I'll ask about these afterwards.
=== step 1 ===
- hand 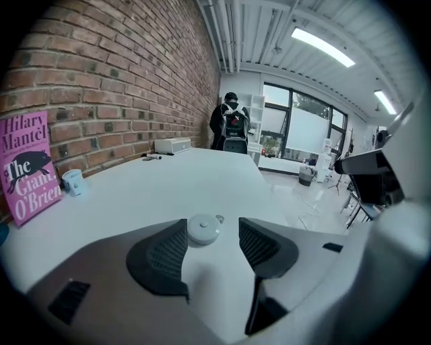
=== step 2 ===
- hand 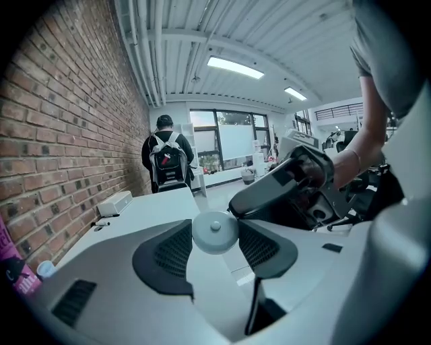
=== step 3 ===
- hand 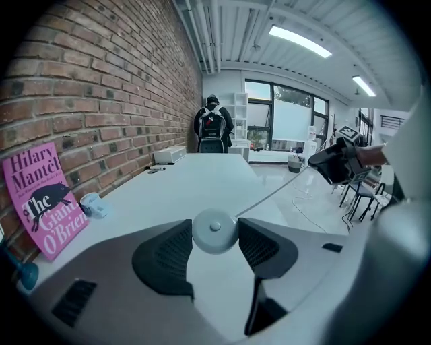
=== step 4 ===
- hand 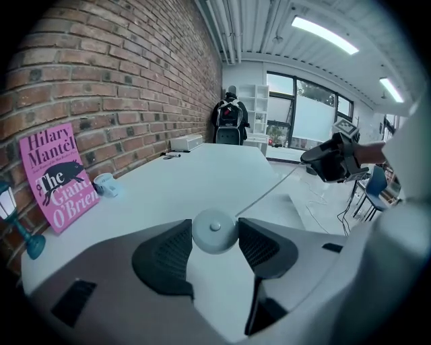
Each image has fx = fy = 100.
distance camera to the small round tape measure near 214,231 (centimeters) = 9
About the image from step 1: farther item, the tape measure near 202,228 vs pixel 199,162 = pixel 199,162
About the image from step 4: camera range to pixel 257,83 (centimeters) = 199
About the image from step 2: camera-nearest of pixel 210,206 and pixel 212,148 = pixel 210,206
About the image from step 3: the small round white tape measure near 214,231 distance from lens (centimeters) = 9
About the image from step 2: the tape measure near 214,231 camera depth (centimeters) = 10
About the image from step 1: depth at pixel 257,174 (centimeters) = 39
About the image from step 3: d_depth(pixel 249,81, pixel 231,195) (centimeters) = 198
